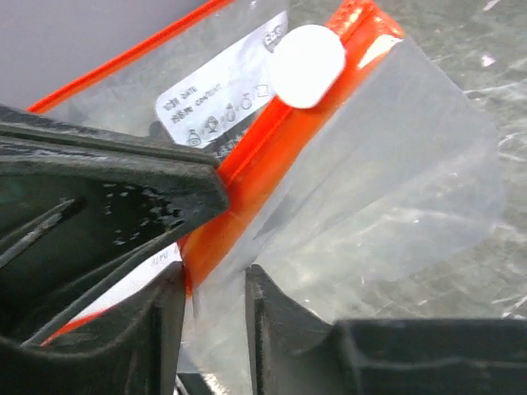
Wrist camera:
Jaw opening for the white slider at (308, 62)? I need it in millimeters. The white slider at (308, 62) measures 14 mm across.
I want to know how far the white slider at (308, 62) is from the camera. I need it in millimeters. As far as I can tell, the white slider at (308, 62) is 78 mm from the camera.
